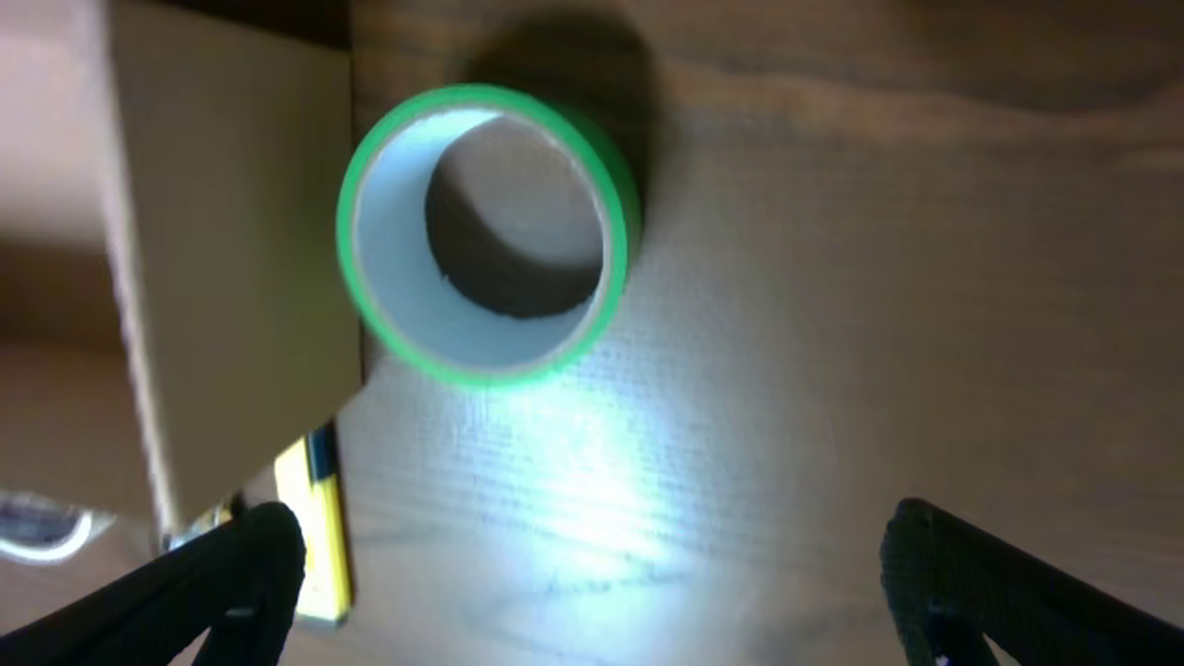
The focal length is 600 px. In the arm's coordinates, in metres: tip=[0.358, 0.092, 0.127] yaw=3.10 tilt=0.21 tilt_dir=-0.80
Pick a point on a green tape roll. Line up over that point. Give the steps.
Green tape roll: at (400, 259)
Where the gripper would land: (645, 321)
Gap right in the picture ≈ -0.084 m
Gap up in the picture ≈ 0.025 m
Picture right, in the arm's axes = (cos(yaw), sin(yaw)) = (cos(3.10), sin(3.10)) = (-0.999, 0.042)
Picture up, in the arm's axes = (-sin(yaw), cos(yaw)) = (-0.042, -0.999)
Move = gap right · picture right + gap up · picture up = -0.084 · (-0.999, 0.042) + 0.025 · (-0.042, -0.999) = (0.083, -0.029) m
Goal = tip + move = (0.358, 0.092) + (0.083, -0.029) = (0.441, 0.063) m
Distance to move = √(0.083² + (-0.029)²) = 0.088 m
Lined up to begin with (within 0.02 m)? 0.088 ≥ 0.02, so no
